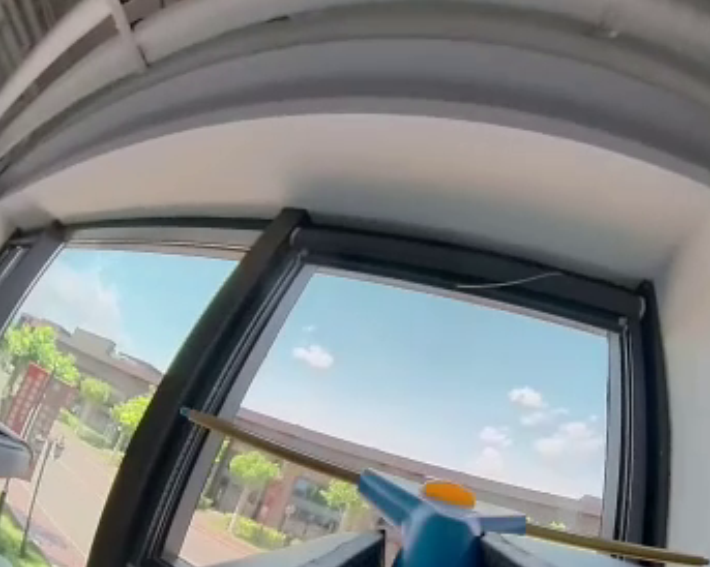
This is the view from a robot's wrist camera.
The point at (545, 160) and the point at (371, 226) differ in depth, and the closer of them is the point at (545, 160).
The camera is separated from the point at (644, 278) by 52.0 centimetres.
The depth gap between the point at (611, 481) and the farther point at (319, 334) is 37.8 centimetres.
Between the point at (452, 232) and the point at (644, 241), the one closer to the camera is the point at (644, 241).
From the point at (319, 334) to the point at (644, 278) it is 75.6 centimetres.
